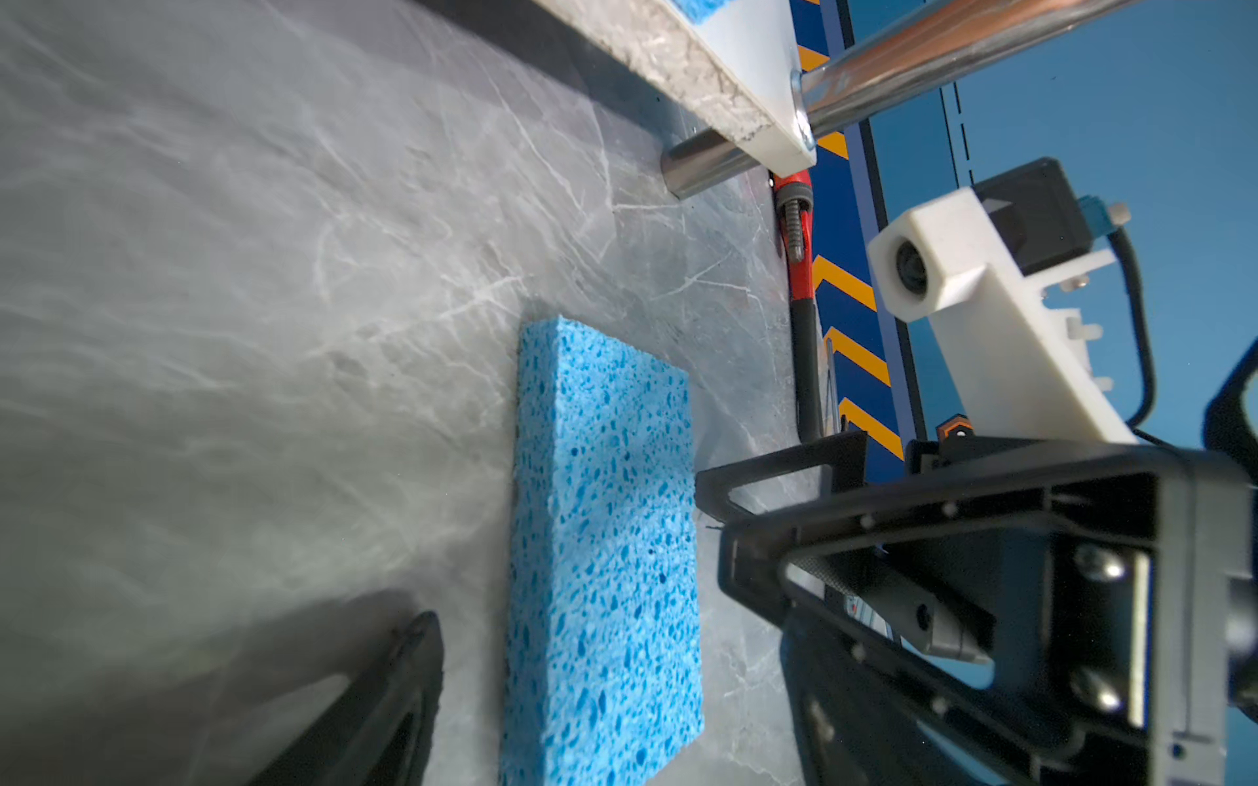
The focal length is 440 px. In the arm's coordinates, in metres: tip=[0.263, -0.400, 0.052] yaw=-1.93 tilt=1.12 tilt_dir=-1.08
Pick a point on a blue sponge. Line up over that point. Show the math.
Blue sponge: at (605, 692)
Where the gripper would land: (551, 623)
Offset right in the picture ≈ 0.018 m
Offset up in the picture ≈ -0.018 m
Picture right, in the arm's axes = (cos(yaw), sin(yaw)) = (cos(-1.93), sin(-1.93)) = (-0.352, -0.936)
Picture up, in the arm's axes = (-sin(yaw), cos(yaw)) = (0.936, -0.352)
Move = offset right · picture right + offset up · picture up = 0.018 · (-0.352, -0.936) + (-0.018) · (0.936, -0.352) = (-0.023, -0.011) m
Goal = tip + move = (0.263, -0.400) + (-0.023, -0.011) = (0.240, -0.411) m
Distance to move = √((-0.023)² + (-0.011)²) = 0.025 m
Lined up to begin with (within 0.02 m)? 0.025 ≥ 0.02, so no
